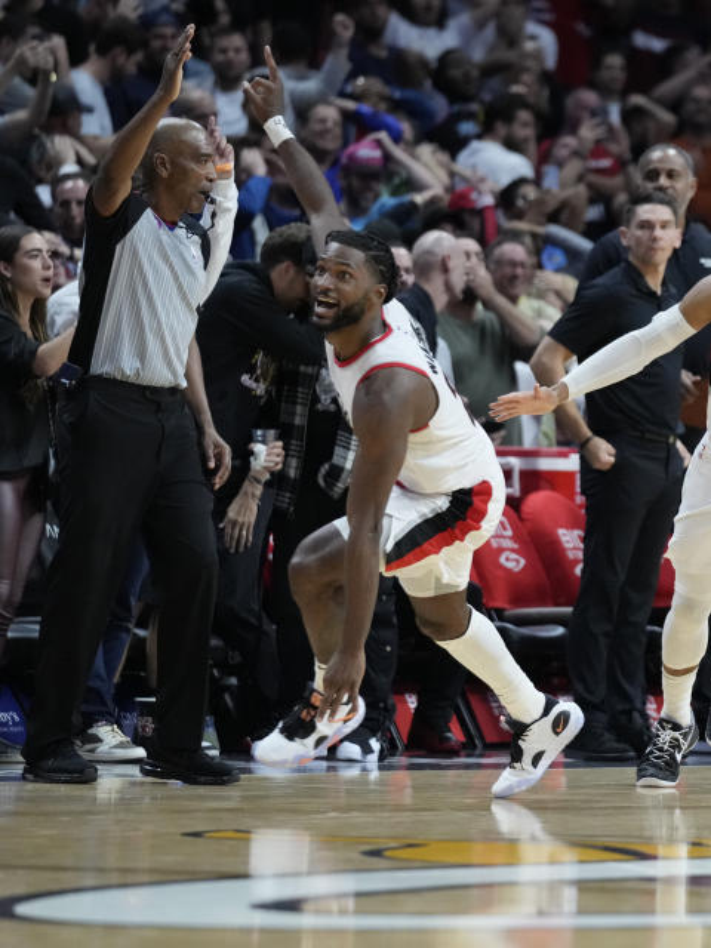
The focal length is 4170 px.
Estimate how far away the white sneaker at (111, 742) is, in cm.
1740.6
